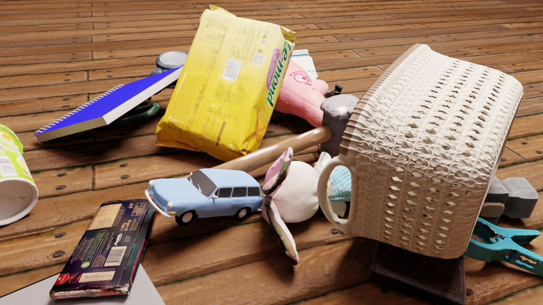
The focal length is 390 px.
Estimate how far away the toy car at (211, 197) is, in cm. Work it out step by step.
Edge pixels: (148, 200), (260, 189)
Actual size across the view: about 13.6 cm
Size in pixels = sqrt((260 - 148)^2 + (200 - 189)^2) = 113 px
Distance from the camera = focal length * actual size / size in pixels = 390 * 13.6 / 113 = 46.9 cm
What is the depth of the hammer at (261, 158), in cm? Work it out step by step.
Edge pixels: (229, 169), (353, 95)
Actual size across the view: about 20.8 cm
Size in pixels = sqrt((353 - 229)^2 + (169 - 95)^2) = 144 px
Distance from the camera = focal length * actual size / size in pixels = 390 * 20.8 / 144 = 56.3 cm
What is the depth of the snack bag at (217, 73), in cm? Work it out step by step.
Edge pixels: (248, 18), (204, 152)
Actual size across the view: about 21.8 cm
Size in pixels = sqrt((248 - 204)^2 + (152 - 18)^2) = 141 px
Distance from the camera = focal length * actual size / size in pixels = 390 * 21.8 / 141 = 60.3 cm
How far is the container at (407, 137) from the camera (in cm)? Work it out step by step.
Edge pixels: (452, 57), (381, 242)
Actual size across the view: about 22.1 cm
Size in pixels = sqrt((452 - 381)^2 + (242 - 57)^2) = 198 px
Distance from the camera = focal length * actual size / size in pixels = 390 * 22.1 / 198 = 43.5 cm
